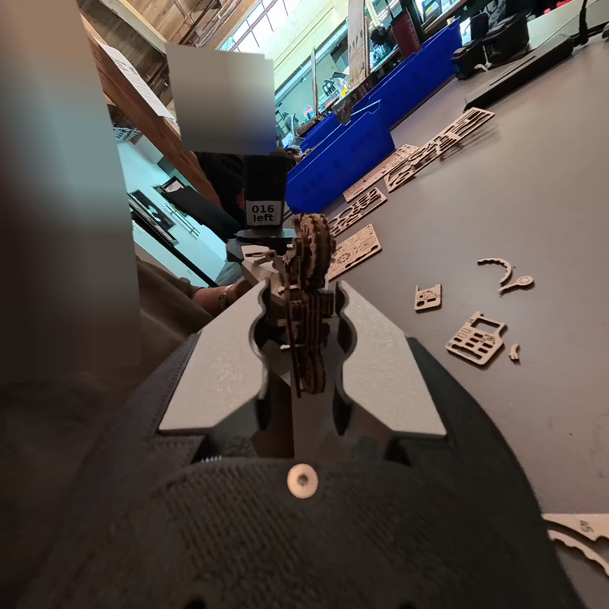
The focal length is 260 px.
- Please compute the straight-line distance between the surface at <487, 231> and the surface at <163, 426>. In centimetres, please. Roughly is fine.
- about 29 centimetres
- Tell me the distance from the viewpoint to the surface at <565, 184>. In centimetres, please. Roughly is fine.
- about 22 centimetres
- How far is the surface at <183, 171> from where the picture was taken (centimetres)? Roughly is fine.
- about 177 centimetres
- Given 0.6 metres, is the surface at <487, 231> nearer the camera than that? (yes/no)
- yes
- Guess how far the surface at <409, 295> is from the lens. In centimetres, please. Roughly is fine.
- about 25 centimetres
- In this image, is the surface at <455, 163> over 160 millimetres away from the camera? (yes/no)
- yes
